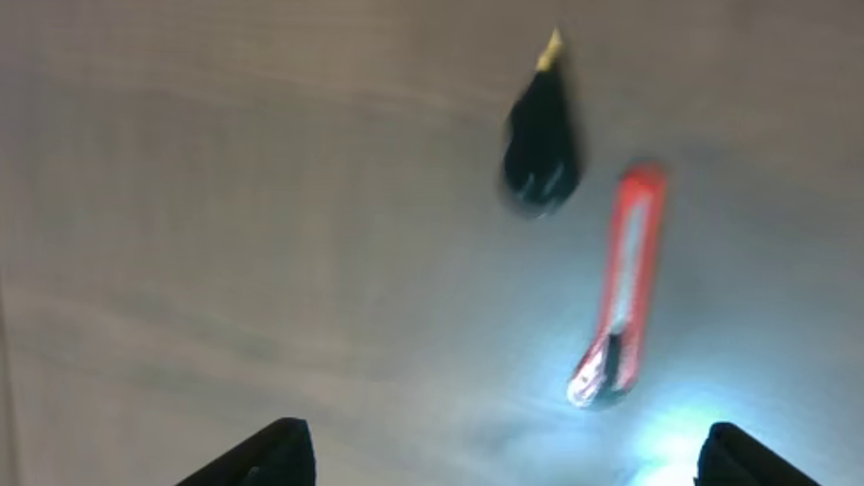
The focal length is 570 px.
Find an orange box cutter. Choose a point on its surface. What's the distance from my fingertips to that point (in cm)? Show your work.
Where the fingertips would meet: pixel (495, 452), depth ≈ 9.5 cm
Orange box cutter: pixel (606, 374), depth ≈ 35.5 cm
Forward = object depth - fingertip depth = 35.5 - 9.5 = 26.0 cm
Right of the fingertips ≈ 6.6 cm
Down from the fingertips ≈ 4.3 cm
Straight-line distance = √(forward² + right² + down²) = √(26.0² + 6.6² + 4.3²) = 27.2 cm
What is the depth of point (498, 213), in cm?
36.8
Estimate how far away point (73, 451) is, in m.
0.56
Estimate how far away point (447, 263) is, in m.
0.39
